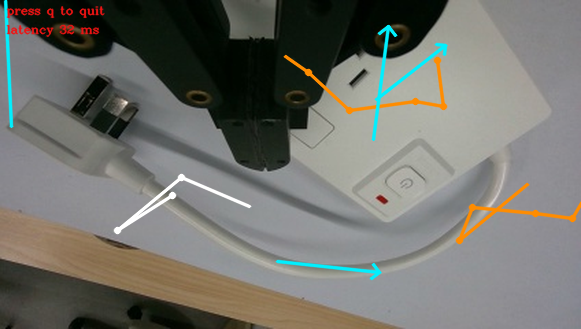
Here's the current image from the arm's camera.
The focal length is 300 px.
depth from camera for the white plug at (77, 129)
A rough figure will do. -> 11 cm.
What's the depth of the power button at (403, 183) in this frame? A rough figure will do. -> 13 cm.
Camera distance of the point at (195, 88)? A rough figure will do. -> 7 cm.
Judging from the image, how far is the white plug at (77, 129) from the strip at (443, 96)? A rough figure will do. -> 14 cm.
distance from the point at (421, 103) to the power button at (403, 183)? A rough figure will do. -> 4 cm.
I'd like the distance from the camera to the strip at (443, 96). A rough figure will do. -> 11 cm.
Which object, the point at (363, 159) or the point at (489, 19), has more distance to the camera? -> The point at (363, 159).
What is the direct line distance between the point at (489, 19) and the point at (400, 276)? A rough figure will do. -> 18 cm.
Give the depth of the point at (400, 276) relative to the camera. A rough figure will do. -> 22 cm.
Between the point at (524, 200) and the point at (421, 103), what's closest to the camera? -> The point at (421, 103).
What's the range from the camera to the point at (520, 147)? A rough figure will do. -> 16 cm.
